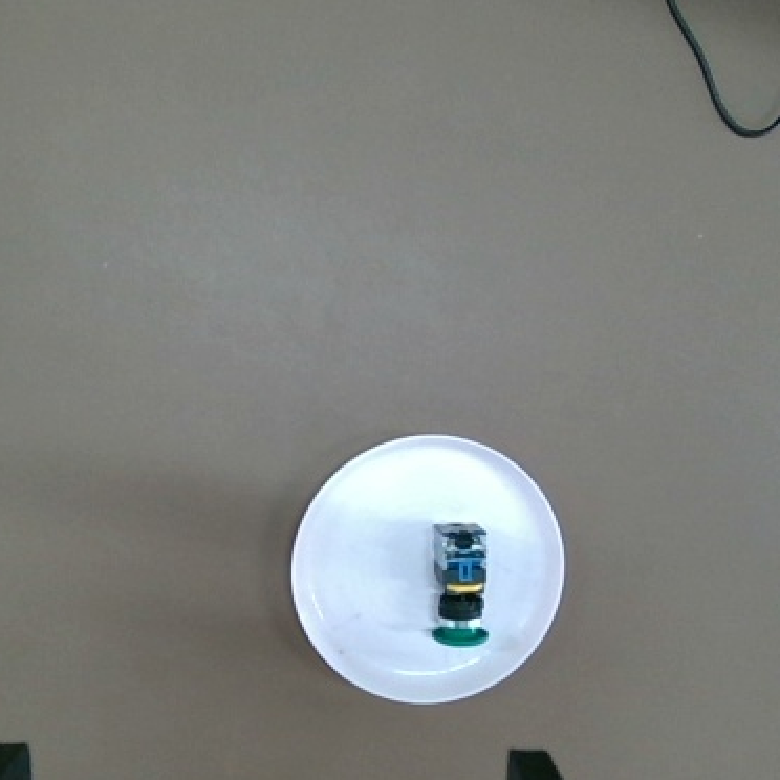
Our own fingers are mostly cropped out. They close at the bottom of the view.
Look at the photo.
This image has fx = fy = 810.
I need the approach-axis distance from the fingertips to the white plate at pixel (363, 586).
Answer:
Approx. 38.5 cm.
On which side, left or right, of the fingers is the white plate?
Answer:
Right for the white plate.
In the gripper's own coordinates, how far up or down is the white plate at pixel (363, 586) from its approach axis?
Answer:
Move the gripper 6.2 cm down.
